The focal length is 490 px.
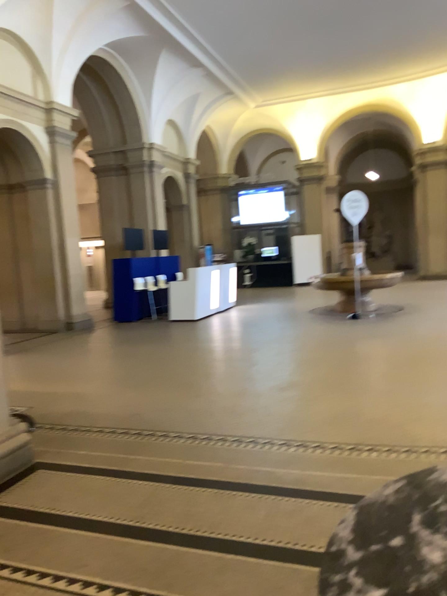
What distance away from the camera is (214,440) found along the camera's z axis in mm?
3795

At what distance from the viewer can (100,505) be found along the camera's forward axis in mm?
2879

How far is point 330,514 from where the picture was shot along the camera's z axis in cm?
262

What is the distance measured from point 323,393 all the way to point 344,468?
1598 millimetres

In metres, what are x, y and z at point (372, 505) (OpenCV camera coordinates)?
(0.19, 0.27, 0.61)

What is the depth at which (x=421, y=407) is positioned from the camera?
411 cm

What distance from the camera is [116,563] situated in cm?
233

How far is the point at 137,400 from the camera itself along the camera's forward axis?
482cm

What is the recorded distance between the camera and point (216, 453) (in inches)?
139

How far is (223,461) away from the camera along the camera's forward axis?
11.2ft

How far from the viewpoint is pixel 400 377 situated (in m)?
4.95

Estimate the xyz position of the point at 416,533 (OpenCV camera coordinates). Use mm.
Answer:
(218, 271, 551)

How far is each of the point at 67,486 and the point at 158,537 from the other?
3.07ft

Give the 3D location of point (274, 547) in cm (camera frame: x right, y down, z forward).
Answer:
(25, 123, 236)

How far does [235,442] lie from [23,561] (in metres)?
1.72
